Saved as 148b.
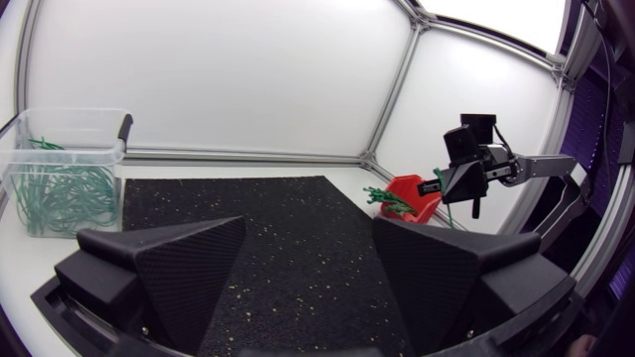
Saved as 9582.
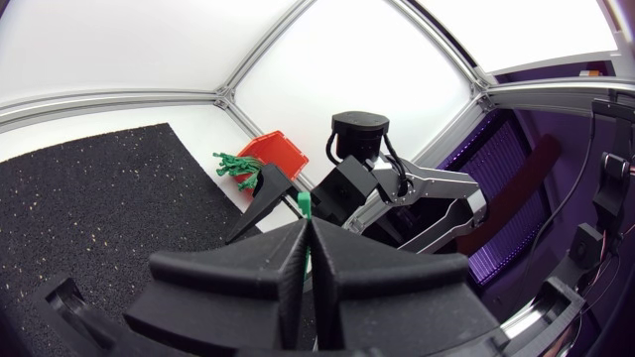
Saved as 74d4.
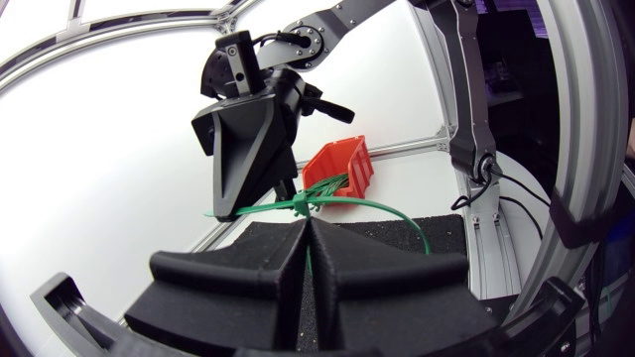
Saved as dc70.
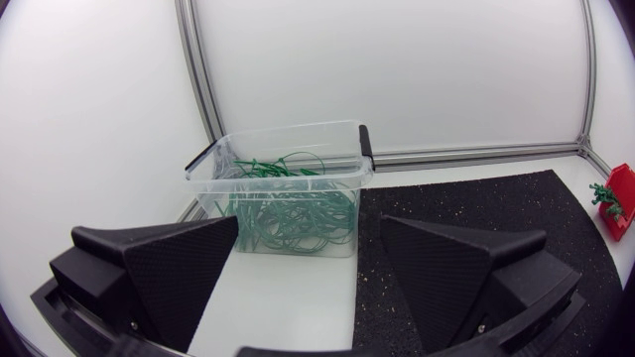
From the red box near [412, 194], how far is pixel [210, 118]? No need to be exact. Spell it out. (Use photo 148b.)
Seventy-three centimetres

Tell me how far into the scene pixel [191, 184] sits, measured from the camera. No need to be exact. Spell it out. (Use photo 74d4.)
Sixty-six centimetres

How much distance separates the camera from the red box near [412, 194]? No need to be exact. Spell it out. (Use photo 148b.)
Seventy-seven centimetres

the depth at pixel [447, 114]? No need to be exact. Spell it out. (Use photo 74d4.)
Sixty centimetres

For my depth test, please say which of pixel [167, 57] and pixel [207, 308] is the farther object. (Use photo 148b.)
Pixel [167, 57]

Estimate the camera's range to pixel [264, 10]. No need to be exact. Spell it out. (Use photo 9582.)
Sixty-two centimetres

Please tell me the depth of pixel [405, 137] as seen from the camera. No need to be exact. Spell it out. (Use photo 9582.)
Seventy-five centimetres

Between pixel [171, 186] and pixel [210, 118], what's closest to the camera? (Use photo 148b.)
Pixel [171, 186]

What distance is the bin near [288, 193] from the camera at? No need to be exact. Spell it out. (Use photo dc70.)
Twenty-seven centimetres

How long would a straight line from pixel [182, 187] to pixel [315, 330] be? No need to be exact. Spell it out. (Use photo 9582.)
Forty centimetres

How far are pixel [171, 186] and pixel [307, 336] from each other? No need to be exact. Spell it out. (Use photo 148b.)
Forty centimetres

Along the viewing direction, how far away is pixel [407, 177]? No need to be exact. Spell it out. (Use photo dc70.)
Fifty-one centimetres

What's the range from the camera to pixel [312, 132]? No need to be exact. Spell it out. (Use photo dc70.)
Forty-one centimetres

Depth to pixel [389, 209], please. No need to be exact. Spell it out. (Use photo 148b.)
Fifty-six centimetres

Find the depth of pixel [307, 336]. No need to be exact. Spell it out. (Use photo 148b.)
Twenty-five centimetres

